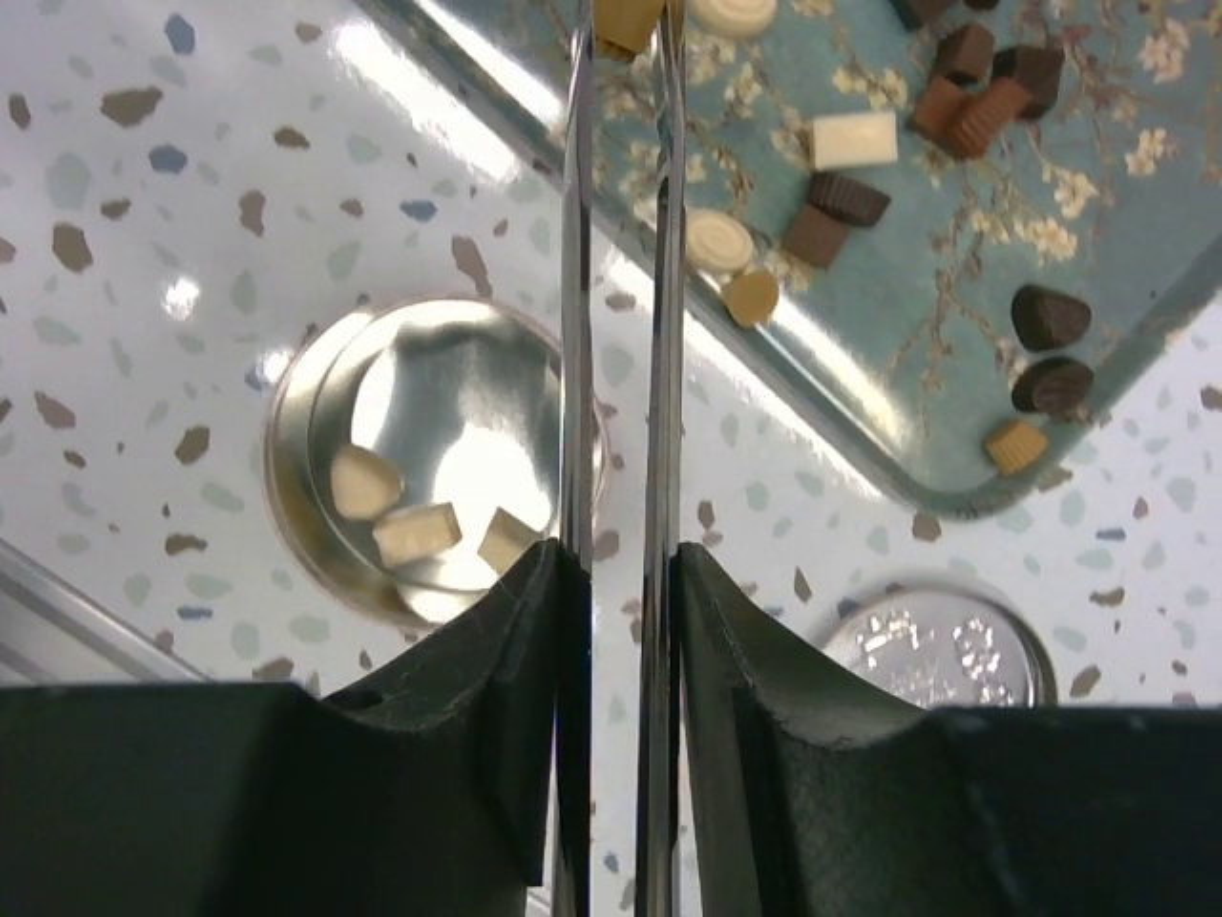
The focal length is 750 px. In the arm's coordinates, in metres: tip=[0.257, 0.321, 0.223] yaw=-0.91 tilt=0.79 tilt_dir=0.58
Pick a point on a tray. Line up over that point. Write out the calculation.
Tray: at (1093, 201)
Going straight down, the gripper lands at: (589, 467)
Gap right in the image ≈ 0.237 m
Gap up in the image ≈ 0.125 m
Image right, in the arm's axes = (cos(yaw), sin(yaw)) = (cos(-0.91), sin(-0.91)) = (0.614, -0.790)
Image up, in the arm's axes = (-sin(yaw), cos(yaw)) = (0.790, 0.614)
Move = gap right × image right + gap up × image up = 0.237 × (0.614, -0.790) + 0.125 × (0.790, 0.614) = (0.244, -0.110) m
New position = tip + move = (0.257, 0.321) + (0.244, -0.110) = (0.501, 0.211) m
Distance to move = √(0.244² + (-0.110)²) = 0.268 m
Lined up already (within 0.02 m)? 0.268 ≥ 0.02, so no
